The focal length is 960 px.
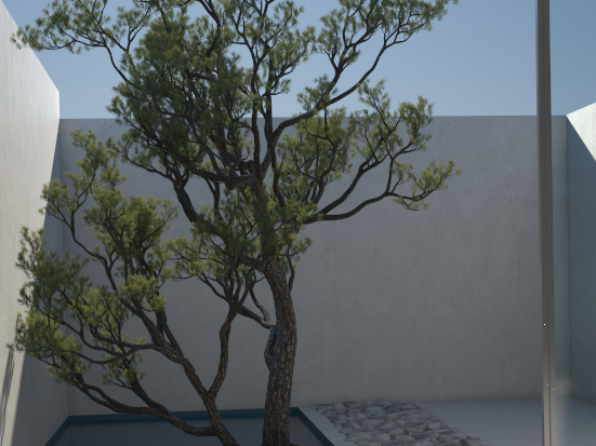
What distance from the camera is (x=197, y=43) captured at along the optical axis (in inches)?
228

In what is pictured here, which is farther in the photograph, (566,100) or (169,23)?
(169,23)

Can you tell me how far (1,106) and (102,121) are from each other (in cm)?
305

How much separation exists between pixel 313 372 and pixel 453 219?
2001mm

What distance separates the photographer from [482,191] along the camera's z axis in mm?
9357

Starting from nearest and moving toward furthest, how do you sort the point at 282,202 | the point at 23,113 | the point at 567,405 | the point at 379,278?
the point at 567,405 → the point at 282,202 → the point at 23,113 → the point at 379,278

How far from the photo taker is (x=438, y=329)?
30.2 ft

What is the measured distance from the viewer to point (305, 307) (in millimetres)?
9073

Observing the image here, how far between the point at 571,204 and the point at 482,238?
20.0 ft

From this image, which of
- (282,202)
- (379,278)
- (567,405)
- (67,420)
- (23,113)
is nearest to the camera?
(567,405)

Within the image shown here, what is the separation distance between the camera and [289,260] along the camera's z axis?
639 centimetres

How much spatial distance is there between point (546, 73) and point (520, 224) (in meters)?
6.24

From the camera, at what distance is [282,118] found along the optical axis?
30.0 ft

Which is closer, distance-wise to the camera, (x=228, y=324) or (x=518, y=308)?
(x=228, y=324)

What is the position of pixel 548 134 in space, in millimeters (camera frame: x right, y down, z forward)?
(850, -297, 3303)

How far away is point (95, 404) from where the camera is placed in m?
8.77

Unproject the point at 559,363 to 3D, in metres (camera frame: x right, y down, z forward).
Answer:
(0.90, 0.48, 3.27)

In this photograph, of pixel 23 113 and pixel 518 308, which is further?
pixel 518 308

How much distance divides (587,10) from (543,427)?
1.43 meters

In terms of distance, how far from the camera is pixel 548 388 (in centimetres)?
325

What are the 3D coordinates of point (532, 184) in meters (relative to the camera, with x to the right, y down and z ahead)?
(2.28, -0.37, 9.42)

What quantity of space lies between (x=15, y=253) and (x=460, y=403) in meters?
4.66

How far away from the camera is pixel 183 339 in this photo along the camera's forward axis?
891 cm
